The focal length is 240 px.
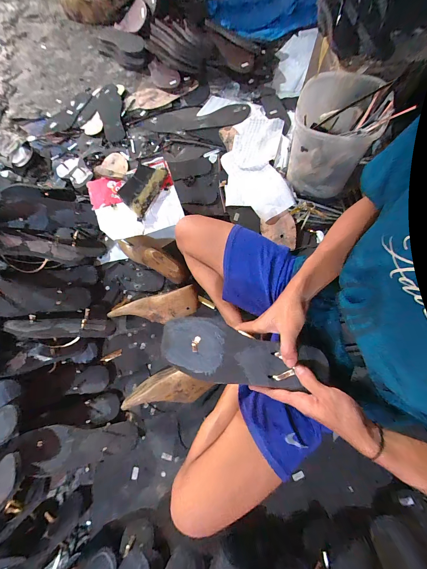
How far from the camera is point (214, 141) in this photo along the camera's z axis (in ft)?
2.714

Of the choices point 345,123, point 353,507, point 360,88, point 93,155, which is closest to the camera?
point 353,507

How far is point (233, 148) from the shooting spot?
802 millimetres

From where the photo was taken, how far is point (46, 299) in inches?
23.52

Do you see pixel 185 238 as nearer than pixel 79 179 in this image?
Yes

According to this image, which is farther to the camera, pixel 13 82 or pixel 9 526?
pixel 13 82

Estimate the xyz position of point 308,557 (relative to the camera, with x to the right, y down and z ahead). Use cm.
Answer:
(17.9, 51.8, 45.9)

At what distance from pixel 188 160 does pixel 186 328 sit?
63.3cm

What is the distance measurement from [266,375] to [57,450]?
0.481 m

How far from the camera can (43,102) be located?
966 millimetres

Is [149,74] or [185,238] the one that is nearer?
[185,238]

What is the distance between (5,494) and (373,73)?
46.04 inches

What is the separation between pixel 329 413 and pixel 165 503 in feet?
1.513

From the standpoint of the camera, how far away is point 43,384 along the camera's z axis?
0.595 metres

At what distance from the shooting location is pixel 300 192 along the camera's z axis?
2.455 ft

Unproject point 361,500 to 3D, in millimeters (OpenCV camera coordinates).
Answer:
(312, 455, 511)

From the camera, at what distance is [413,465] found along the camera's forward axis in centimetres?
29.2

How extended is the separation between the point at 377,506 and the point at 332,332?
16.52 inches

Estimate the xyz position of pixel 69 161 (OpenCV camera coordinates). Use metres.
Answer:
(-0.490, -0.420, 0.825)

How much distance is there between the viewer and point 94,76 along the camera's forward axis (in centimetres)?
101.5

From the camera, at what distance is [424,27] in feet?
1.970

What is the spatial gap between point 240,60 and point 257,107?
0.546 feet

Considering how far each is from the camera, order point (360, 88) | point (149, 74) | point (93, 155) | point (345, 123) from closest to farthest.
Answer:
1. point (360, 88)
2. point (345, 123)
3. point (93, 155)
4. point (149, 74)
